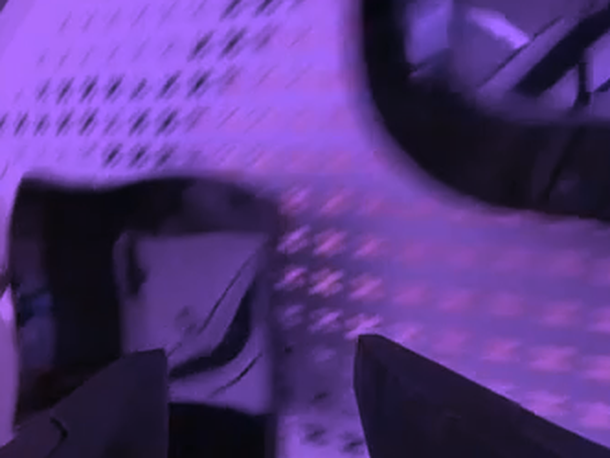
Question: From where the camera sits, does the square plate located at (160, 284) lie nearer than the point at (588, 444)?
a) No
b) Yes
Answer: a

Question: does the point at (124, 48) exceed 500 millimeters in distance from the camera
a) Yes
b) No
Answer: b

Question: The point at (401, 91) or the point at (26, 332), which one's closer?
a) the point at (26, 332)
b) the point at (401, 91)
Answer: b

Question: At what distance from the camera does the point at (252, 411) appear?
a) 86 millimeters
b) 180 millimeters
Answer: b

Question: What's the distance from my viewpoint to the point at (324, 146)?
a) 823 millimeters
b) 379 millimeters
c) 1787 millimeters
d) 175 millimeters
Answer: d

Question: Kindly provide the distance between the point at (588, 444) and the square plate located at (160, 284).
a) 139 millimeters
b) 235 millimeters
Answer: a

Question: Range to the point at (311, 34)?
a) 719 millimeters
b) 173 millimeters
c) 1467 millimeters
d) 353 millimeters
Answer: b

